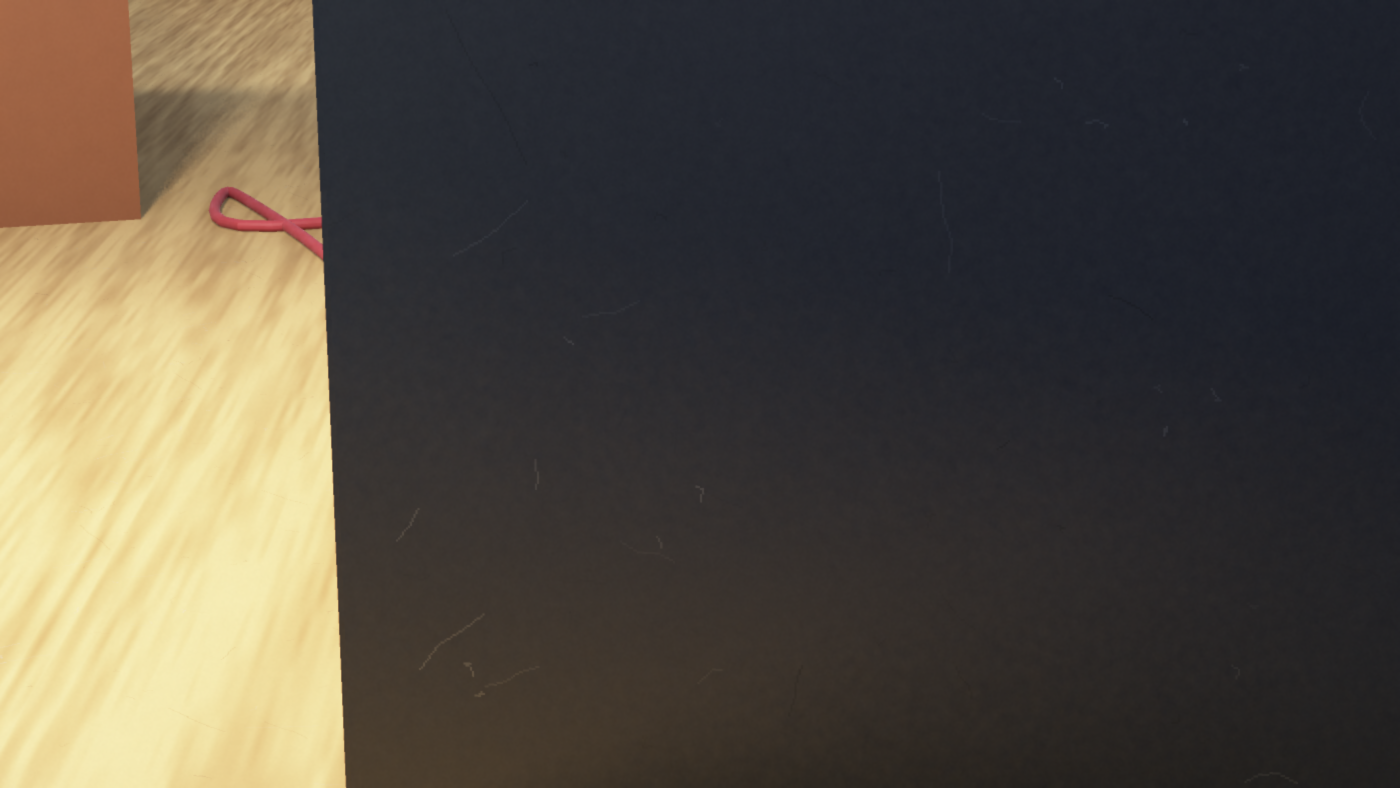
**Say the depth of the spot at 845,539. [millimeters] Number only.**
444

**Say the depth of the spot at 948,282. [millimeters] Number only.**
431

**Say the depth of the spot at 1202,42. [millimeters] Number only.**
415

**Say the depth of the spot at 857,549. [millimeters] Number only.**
444

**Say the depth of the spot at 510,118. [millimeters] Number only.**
436

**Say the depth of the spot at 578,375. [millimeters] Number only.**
444

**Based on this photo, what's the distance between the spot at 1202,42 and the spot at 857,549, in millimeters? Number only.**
97

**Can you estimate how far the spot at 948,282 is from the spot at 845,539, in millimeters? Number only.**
46

